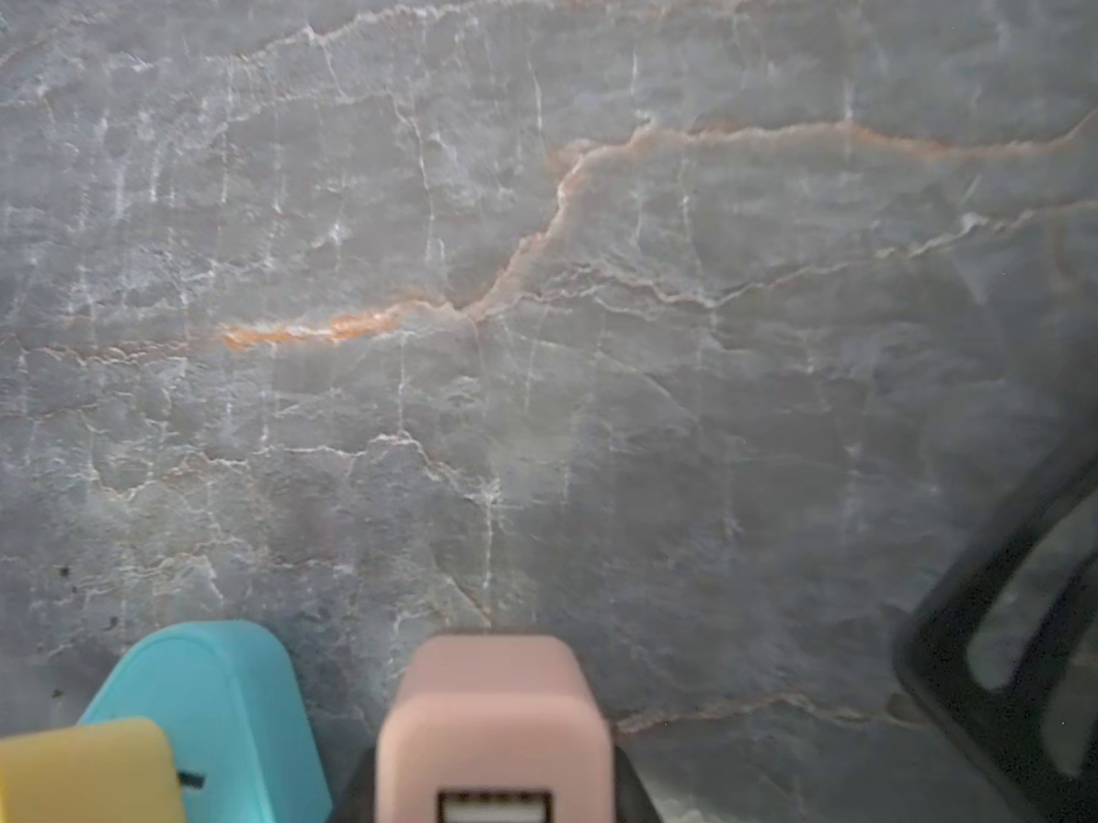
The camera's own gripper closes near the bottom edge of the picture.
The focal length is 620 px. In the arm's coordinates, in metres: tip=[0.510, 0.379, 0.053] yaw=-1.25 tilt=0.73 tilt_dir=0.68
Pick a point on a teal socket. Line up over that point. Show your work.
Teal socket: at (219, 713)
Where the gripper would land: (485, 793)
Offset right in the image ≈ -0.055 m
Offset up in the image ≈ 0.007 m
Image right, in the arm's axes = (cos(yaw), sin(yaw)) = (cos(-1.25), sin(-1.25)) = (0.315, -0.949)
Image up, in the arm's axes = (-sin(yaw), cos(yaw)) = (0.949, 0.315)
Move = offset right · image right + offset up · image up = -0.055 · (0.315, -0.949) + 0.007 · (0.949, 0.315) = (-0.011, 0.054) m
Target = tip + move = (0.510, 0.379) + (-0.011, 0.054) = (0.499, 0.433) m
Distance to move = √((-0.011)² + 0.054²) = 0.055 m
Lined up to begin with (within 0.02 m)? 0.055 ≥ 0.02, so no
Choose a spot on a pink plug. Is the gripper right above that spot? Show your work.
Pink plug: at (490, 818)
Where the gripper would land: (485, 793)
Offset right in the image ≈ 0.009 m
Offset up in the image ≈ 0.005 m (measured parallel to the ground, though from here the point appears below the landing spot)
Image right, in the arm's axes = (cos(yaw), sin(yaw)) = (cos(-1.25), sin(-1.25)) = (0.315, -0.949)
Image up, in the arm's axes = (-sin(yaw), cos(yaw)) = (0.949, 0.315)
Move = offset right · image right + offset up · image up = 0.009 · (0.315, -0.949) + 0.005 · (0.949, 0.315) = (0.008, -0.007) m
Target = tip + move = (0.510, 0.379) + (0.008, -0.007) = (0.518, 0.372) m
Distance to move = √(0.008² + (-0.007)²) = 0.011 m
Lined up (within 0.02 m)? 0.011 < 0.02, so yes
